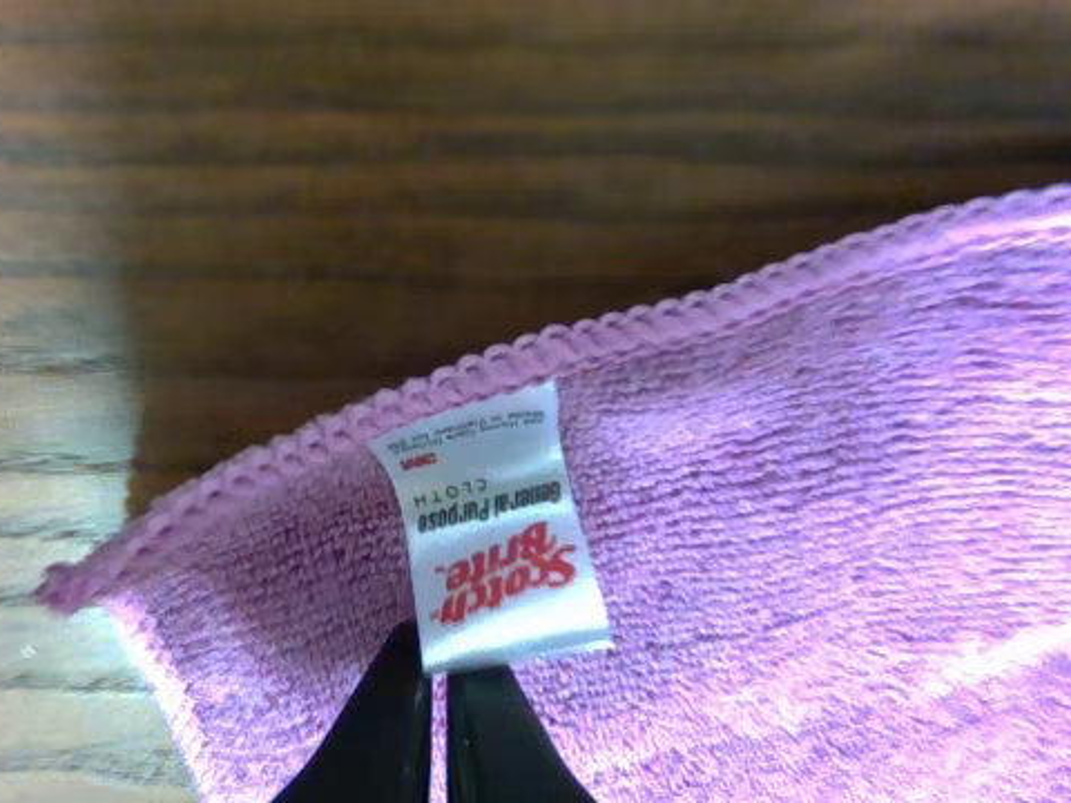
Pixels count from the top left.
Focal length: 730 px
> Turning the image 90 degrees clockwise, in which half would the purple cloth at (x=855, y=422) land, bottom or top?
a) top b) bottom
b)
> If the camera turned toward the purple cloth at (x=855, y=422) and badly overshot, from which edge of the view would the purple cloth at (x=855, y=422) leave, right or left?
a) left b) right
a)
